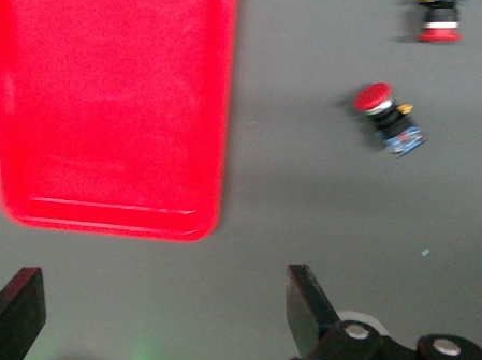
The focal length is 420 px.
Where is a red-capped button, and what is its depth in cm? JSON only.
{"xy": [377, 93], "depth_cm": 42.8}
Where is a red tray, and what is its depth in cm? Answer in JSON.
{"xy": [105, 32], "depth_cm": 45.2}
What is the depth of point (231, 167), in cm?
49.4
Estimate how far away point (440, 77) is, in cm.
43.9
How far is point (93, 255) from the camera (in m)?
0.55
